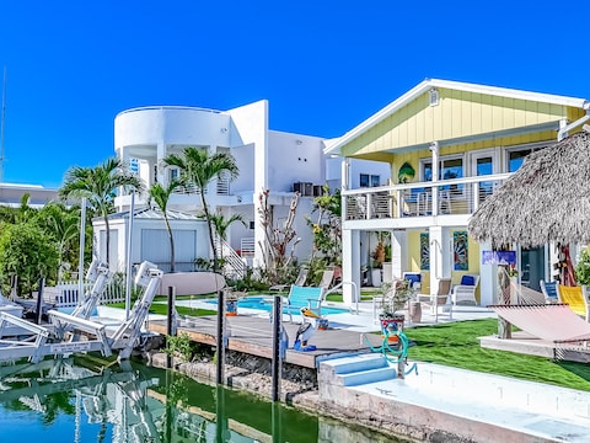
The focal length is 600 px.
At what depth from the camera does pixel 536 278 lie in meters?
17.9

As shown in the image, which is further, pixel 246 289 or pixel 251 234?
pixel 251 234

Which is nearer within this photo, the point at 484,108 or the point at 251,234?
the point at 484,108

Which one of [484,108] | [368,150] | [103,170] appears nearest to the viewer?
[484,108]

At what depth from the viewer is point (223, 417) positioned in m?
10.9

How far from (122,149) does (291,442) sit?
923 inches

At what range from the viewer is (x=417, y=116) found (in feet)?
60.8

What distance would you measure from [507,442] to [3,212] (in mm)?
32495

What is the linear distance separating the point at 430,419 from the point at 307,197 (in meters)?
23.4

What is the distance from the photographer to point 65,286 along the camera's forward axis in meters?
19.1

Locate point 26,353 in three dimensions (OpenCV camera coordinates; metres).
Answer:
(-5.88, 2.89, 13.08)

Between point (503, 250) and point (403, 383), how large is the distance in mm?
3401

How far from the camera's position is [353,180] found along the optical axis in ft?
102

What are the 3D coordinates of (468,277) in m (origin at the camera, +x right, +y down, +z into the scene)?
(5.24, 1.69, 18.38)

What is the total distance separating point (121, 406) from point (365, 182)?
71.9ft

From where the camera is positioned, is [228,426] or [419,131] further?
[419,131]

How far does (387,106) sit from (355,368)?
1085 centimetres

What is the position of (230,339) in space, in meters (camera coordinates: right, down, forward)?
(-1.35, 2.45, 12.59)

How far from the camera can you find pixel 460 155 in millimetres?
19145

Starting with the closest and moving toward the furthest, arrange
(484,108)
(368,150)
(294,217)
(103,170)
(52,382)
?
1. (52,382)
2. (484,108)
3. (368,150)
4. (103,170)
5. (294,217)

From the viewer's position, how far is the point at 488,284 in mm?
17766

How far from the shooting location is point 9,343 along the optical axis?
15750 mm

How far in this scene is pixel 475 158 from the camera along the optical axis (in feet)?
61.1
